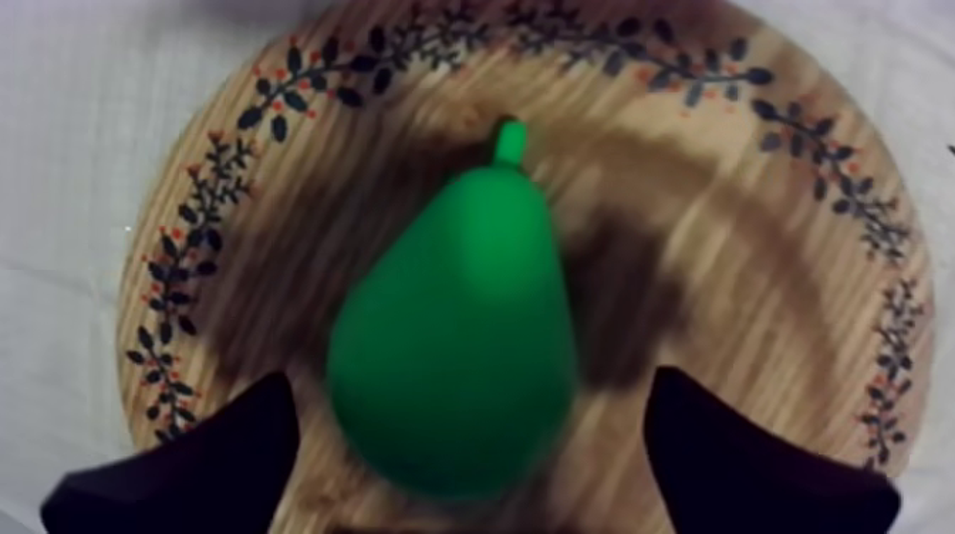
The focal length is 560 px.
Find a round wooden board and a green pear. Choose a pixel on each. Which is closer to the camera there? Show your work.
Round wooden board: pixel (741, 213), depth ~ 15.3 cm
Green pear: pixel (462, 337), depth ~ 11.7 cm
Comparison: 11.7 < 15.3
Answer: green pear
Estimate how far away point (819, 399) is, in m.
0.17
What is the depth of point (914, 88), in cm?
14.6
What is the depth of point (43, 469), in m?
0.19
